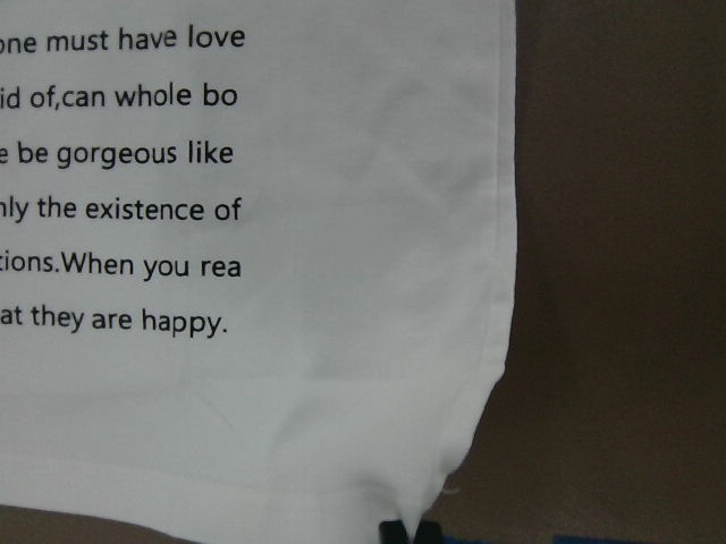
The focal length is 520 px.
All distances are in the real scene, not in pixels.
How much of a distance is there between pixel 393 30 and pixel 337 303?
10.5cm

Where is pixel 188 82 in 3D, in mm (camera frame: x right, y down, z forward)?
(-69, -74, 205)

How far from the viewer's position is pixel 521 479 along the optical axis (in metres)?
0.201

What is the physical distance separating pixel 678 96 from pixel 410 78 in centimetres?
9.7

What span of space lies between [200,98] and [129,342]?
102mm

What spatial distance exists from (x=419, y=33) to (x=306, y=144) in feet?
0.193

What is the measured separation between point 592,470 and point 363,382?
0.093 metres

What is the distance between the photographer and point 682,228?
7.51 inches

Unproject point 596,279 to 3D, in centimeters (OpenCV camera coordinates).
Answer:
(8.6, 0.3, 19.5)

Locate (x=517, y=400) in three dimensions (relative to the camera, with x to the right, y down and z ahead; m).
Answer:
(0.058, 0.050, 0.200)

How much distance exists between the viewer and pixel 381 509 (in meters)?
0.180

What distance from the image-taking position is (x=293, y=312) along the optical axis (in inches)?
8.07

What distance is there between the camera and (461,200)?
0.197 m

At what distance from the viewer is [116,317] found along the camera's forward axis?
0.213m

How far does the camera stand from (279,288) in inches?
8.08

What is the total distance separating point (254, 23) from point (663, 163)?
0.161 meters

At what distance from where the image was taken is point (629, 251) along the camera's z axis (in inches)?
7.61

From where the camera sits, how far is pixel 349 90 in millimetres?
200
